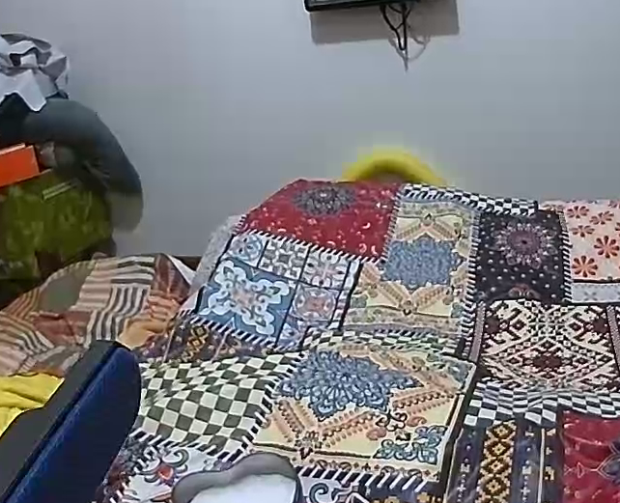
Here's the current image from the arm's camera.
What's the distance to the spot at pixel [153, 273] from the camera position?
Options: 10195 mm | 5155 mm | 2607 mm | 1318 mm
1318 mm

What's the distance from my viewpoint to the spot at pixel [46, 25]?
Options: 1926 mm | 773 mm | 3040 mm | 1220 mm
1926 mm

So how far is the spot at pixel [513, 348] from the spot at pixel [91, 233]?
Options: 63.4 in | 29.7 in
63.4 in

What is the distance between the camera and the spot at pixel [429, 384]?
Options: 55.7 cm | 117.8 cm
55.7 cm

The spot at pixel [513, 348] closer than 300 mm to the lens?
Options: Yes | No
No

